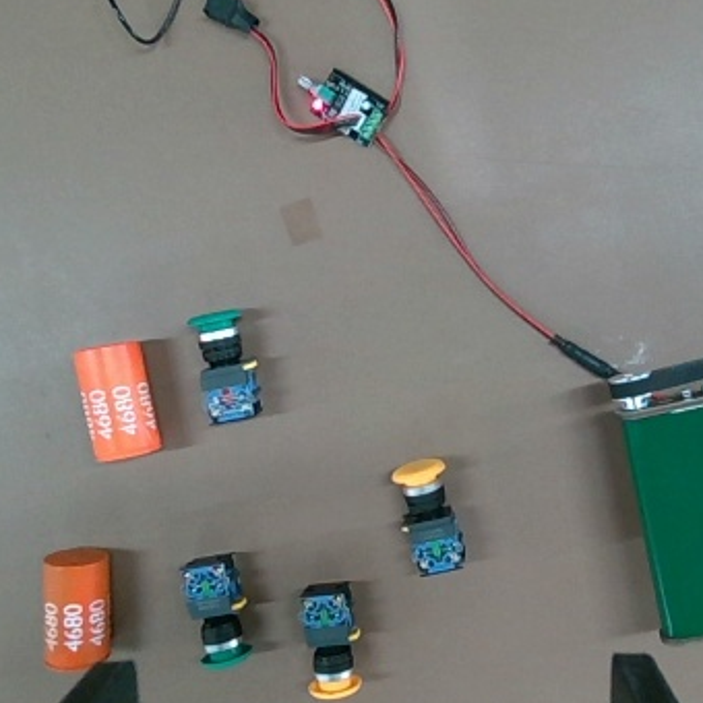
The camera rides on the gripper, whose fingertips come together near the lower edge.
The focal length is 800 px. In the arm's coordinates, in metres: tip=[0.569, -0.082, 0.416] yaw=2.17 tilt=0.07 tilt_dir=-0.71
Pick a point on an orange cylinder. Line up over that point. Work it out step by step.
Orange cylinder: at (118, 414)
Where the gripper would land: (454, 396)
Gap right in the image ≈ -0.234 m
Gap up in the image ≈ -0.005 m
Image right, in the arm's axes = (cos(yaw), sin(yaw)) = (cos(2.17), sin(2.17)) = (-0.564, 0.826)
Image up, in the arm's axes = (-sin(yaw), cos(yaw)) = (-0.826, -0.564)
Move = gap right × image right + gap up × image up = -0.234 × (-0.564, 0.826) + (-0.005) × (-0.826, -0.564) = (0.136, -0.190) m
Goal = tip + move = (0.569, -0.082) + (0.136, -0.190) = (0.705, -0.272) m
Length of the move = √(0.136² + (-0.190)²) = 0.234 m
Lined up before moving (within 0.02 m)? 0.234 ≥ 0.02, so no
